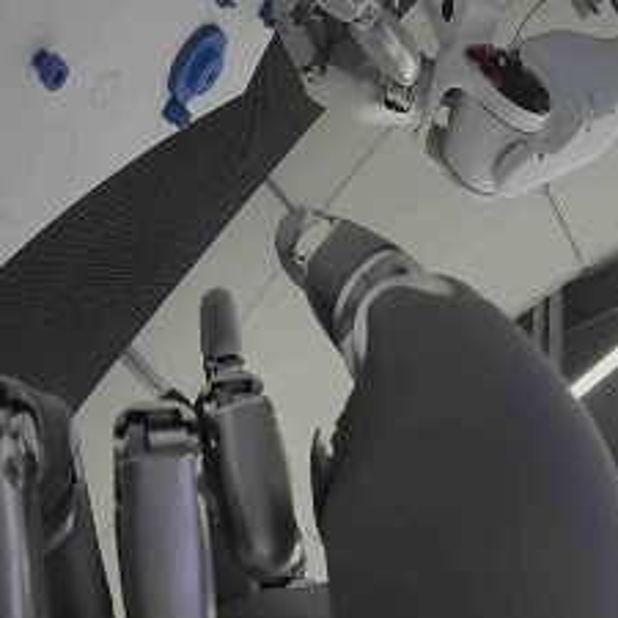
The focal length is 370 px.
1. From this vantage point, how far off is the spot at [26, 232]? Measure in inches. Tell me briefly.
Depth: 9.1 inches.
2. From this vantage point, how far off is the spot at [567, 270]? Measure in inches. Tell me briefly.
Depth: 53.2 inches.
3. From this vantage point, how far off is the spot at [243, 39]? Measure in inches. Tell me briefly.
Depth: 13.9 inches.
